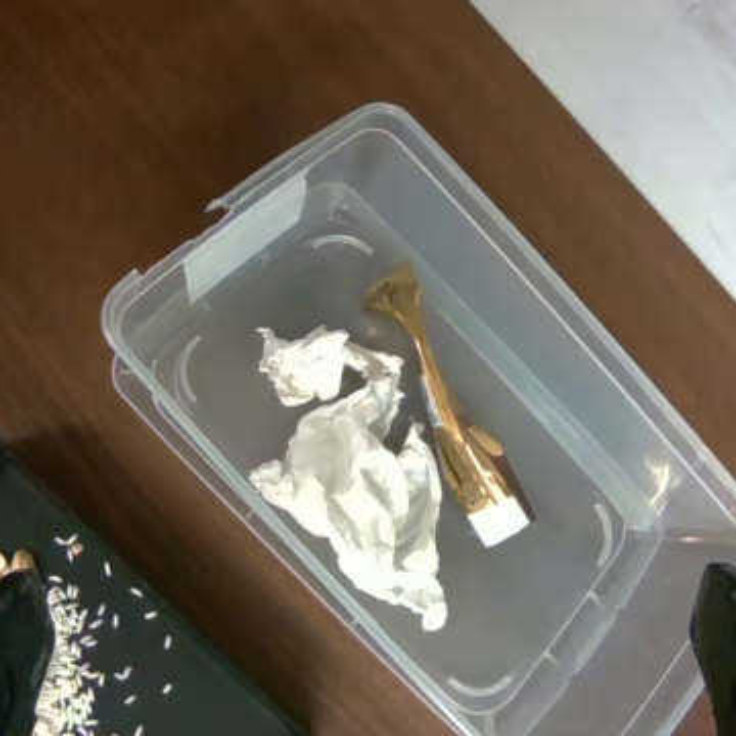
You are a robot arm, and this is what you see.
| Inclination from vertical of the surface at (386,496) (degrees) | 79 |
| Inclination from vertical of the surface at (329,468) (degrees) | 67 |
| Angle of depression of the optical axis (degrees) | 71 |
